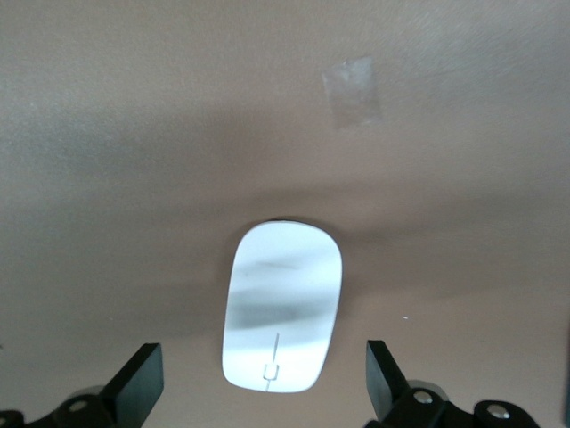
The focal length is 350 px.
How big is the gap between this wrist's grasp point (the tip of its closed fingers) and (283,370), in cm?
4.9

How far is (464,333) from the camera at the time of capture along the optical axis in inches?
8.45

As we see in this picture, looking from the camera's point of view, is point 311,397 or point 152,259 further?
point 311,397

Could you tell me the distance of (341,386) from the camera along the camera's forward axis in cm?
22.7

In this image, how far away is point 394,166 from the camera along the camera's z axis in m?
0.18

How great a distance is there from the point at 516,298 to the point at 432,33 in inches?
6.27

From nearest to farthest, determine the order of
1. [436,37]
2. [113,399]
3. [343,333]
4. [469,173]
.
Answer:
1. [113,399]
2. [436,37]
3. [469,173]
4. [343,333]

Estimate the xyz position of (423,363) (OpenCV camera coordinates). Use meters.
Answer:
(0.088, 0.094, 0.222)

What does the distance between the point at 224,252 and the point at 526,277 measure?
0.583ft

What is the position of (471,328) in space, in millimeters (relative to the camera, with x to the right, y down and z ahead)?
(115, 69, 213)

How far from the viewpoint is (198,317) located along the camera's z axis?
20.8 cm

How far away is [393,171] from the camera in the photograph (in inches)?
7.10

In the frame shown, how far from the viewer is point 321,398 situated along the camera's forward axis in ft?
0.75

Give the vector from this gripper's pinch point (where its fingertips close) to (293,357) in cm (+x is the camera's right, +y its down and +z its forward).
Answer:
(1.4, 1.8, 3.6)

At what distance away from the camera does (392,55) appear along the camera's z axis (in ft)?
0.53

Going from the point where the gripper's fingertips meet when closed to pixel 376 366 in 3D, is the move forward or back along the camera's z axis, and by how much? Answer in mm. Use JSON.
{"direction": "back", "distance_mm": 33}

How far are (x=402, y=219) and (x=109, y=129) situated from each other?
159 millimetres

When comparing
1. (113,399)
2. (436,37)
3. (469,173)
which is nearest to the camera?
(113,399)

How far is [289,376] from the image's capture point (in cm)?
20.6

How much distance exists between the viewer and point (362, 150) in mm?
176

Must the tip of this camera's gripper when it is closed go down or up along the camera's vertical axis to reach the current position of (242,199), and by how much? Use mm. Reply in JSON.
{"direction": "up", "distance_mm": 72}

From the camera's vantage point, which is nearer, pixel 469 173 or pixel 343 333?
pixel 469 173

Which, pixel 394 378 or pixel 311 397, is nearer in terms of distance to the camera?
pixel 394 378

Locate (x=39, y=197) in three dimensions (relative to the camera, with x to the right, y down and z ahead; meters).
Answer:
(-0.131, -0.011, 0.181)

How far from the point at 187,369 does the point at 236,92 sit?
17.1 centimetres

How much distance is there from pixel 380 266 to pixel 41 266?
19.3 cm

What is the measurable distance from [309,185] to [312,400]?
0.484 feet
